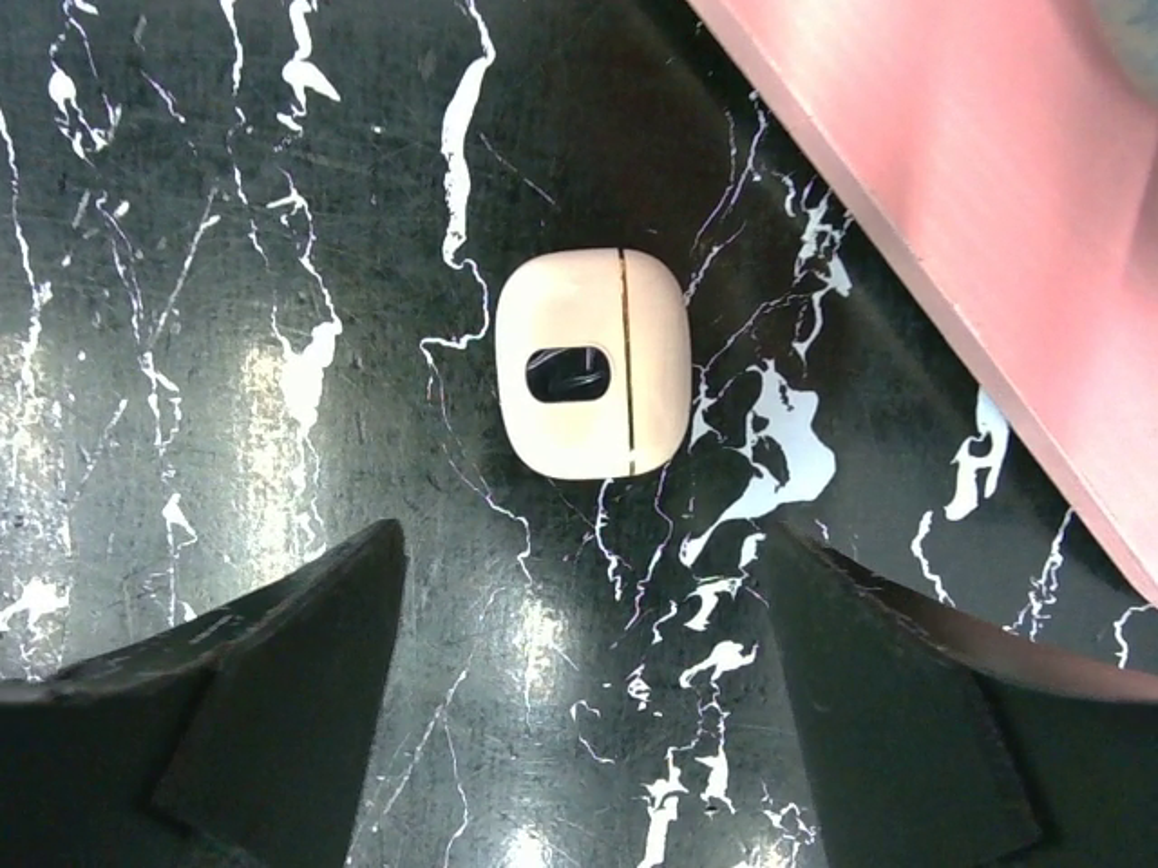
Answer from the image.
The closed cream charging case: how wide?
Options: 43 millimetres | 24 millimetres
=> 43 millimetres
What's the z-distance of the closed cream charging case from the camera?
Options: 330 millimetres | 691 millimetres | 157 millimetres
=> 157 millimetres
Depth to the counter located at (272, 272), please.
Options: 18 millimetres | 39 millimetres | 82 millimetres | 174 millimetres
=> 174 millimetres
